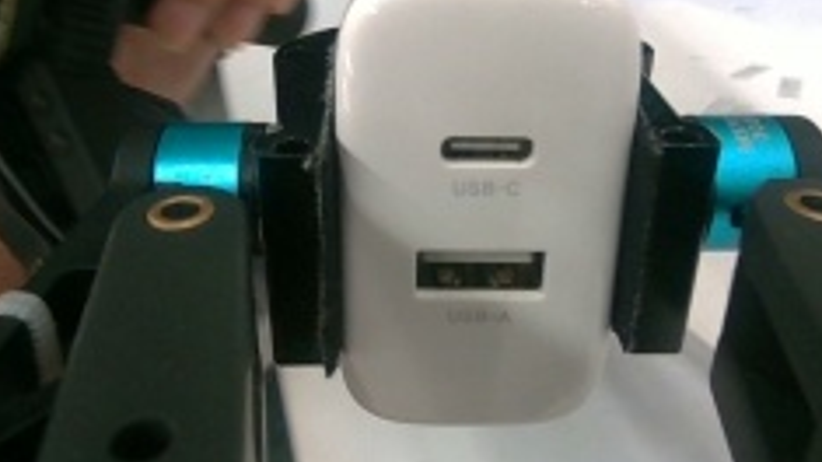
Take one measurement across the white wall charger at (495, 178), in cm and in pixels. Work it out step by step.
True size ≈ 3.3 cm
Opposite edges: (344, 178), (624, 178)
Size in pixels = 624 - 344 = 280 px
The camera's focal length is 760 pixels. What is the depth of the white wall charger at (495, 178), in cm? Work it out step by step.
Depth = focal length * true size / size in pixels = 760 * 3.3 / 280 = 9.0 cm
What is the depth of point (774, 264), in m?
0.07
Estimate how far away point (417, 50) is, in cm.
8.6
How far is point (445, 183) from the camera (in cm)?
9.0
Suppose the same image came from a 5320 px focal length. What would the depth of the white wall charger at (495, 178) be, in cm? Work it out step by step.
Depth = focal length * true size / size in pixels = 5320 * 3.3 / 280 = 62.7 cm
